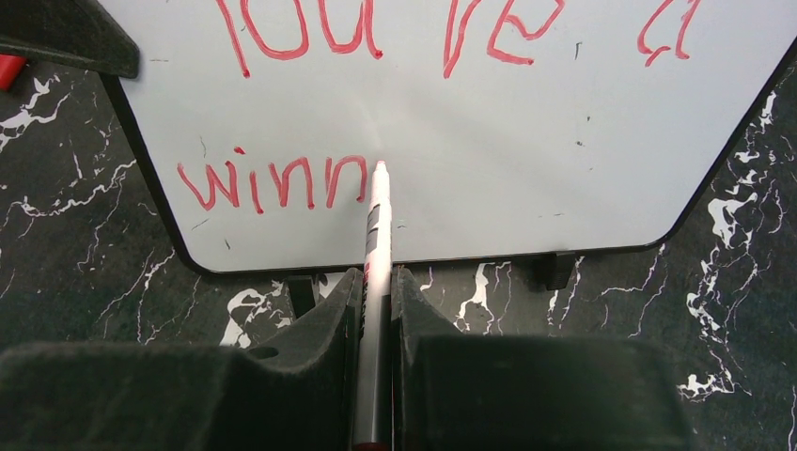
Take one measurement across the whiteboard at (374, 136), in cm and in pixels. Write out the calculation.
Physical size ~ 28.2 cm
Endpoints: (141, 136), (729, 136)
Size in the image = 729 - 141 = 588 px
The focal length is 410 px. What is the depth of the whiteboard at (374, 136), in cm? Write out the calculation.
Depth = focal length * physical size / size in the image = 410 * 28.2 / 588 = 19.7 cm
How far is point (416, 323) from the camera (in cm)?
9.2
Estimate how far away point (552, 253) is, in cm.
25.1
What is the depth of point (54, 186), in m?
0.25
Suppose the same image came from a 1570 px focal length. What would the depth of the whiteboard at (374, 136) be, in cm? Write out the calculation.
Depth = focal length * physical size / size in the image = 1570 * 28.2 / 588 = 75.3 cm
